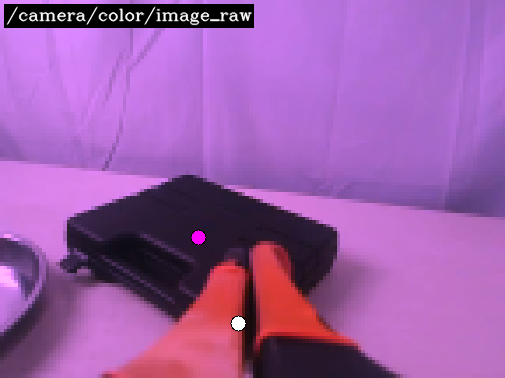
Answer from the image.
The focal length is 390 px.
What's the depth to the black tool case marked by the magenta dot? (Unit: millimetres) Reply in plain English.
From where the picture was taken, the black tool case marked by the magenta dot is about 429 mm away.
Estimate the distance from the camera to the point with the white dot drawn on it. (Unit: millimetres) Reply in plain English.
Relative to the camera, the point with the white dot drawn on it sits at a depth of 78 mm.
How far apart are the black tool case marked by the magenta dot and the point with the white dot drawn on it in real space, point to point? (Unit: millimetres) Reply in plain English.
The direct distance between the black tool case marked by the magenta dot and the point with the white dot drawn on it works out to 358 mm.
